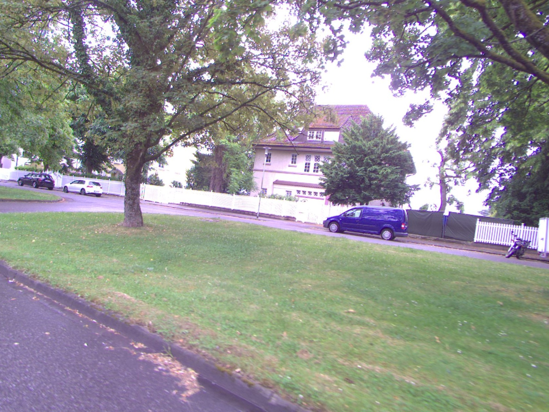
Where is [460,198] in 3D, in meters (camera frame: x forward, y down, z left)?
(39.55, -0.79, -21.06)

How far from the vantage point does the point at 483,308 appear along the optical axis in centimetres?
563

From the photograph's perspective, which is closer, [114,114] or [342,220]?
[114,114]

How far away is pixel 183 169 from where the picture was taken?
174 feet

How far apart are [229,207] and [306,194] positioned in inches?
337

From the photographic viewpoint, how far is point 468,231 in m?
21.9

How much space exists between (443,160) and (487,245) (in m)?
21.4

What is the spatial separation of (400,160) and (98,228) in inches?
798

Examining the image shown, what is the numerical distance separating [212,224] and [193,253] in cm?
610

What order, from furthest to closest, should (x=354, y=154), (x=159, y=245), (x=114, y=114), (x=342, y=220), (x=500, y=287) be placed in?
(x=354, y=154) > (x=342, y=220) > (x=114, y=114) > (x=159, y=245) > (x=500, y=287)

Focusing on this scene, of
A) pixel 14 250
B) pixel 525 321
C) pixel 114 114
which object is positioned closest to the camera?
pixel 525 321

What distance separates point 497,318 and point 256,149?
3310cm

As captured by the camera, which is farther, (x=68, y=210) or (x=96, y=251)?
(x=68, y=210)

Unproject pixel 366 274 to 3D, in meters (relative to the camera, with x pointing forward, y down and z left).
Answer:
(7.46, 1.44, -1.99)

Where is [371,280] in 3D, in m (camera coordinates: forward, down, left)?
(6.98, 1.47, -1.98)

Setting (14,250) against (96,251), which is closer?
(14,250)

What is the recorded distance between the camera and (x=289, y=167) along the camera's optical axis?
35072mm

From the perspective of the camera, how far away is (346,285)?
6.37 m

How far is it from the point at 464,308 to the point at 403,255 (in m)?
5.74

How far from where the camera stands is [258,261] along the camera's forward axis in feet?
26.7

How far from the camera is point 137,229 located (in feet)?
34.6

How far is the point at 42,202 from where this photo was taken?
1839 cm

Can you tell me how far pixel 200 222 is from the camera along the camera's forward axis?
47.2ft
